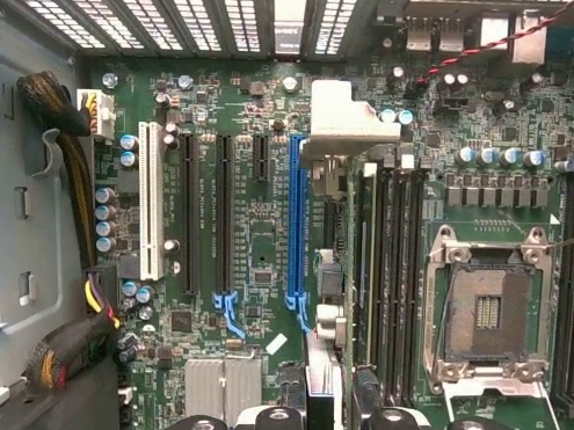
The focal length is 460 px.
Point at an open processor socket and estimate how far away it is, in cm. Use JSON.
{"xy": [488, 312], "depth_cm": 27.3}
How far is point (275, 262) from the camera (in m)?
0.27
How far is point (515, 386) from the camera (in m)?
0.27
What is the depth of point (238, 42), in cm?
22.8
